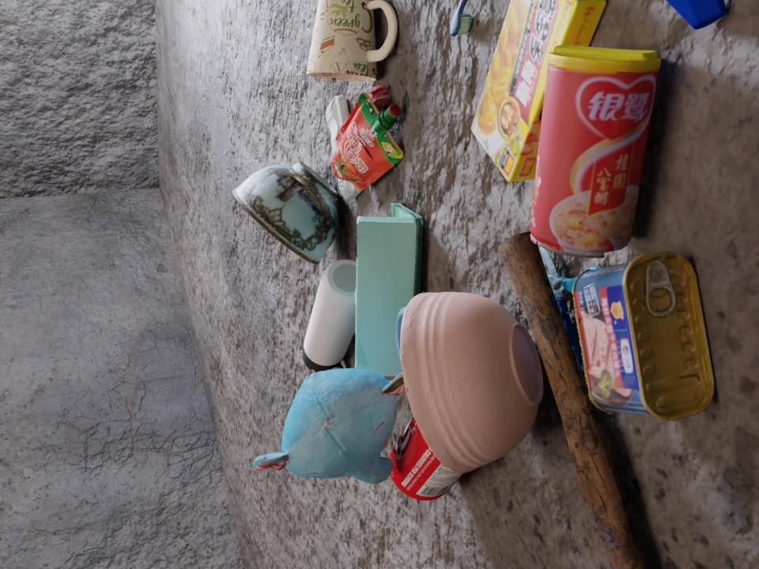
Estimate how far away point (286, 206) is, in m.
0.97
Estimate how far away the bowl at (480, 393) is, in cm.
58.7
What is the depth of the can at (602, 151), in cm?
46.4
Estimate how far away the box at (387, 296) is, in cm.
83.5
